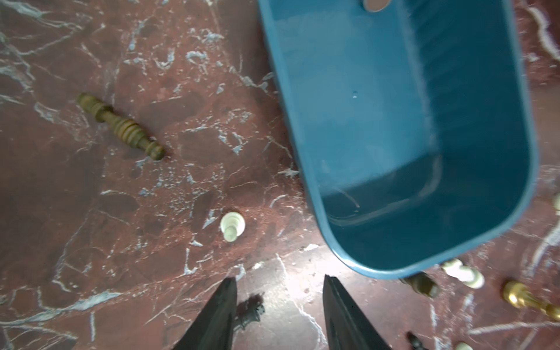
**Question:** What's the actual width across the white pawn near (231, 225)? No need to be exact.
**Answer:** 0.02 metres.

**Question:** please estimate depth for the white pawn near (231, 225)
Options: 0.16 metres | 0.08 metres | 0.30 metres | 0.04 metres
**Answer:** 0.16 metres

